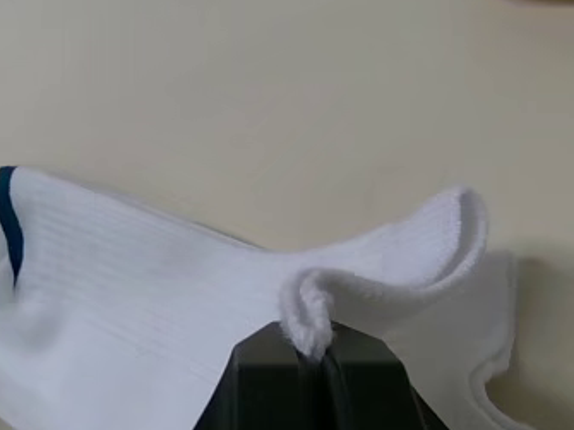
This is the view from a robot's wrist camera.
Is the spot at pixel (x=379, y=189) nearer than 80 mm to the camera or not? Reply YES or NO.
NO
how far is it the spot at pixel (x=442, y=165) to the spot at pixel (x=43, y=358)
approximately 134 mm
How far away does the spot at pixel (x=43, y=358) sit from the point where this was shot?
approximately 205 mm
Could you tell me how far apart the spot at pixel (x=7, y=232) and the spot at pixel (x=141, y=328) really are?
approximately 74 mm
What is the depth value of the spot at pixel (x=7, y=232)?
approximately 229 mm
The spot at pixel (x=196, y=194) — depth?
approximately 224 mm
From the spot at pixel (x=196, y=194), how far is the spot at pixel (x=280, y=388)?
approximately 157 mm
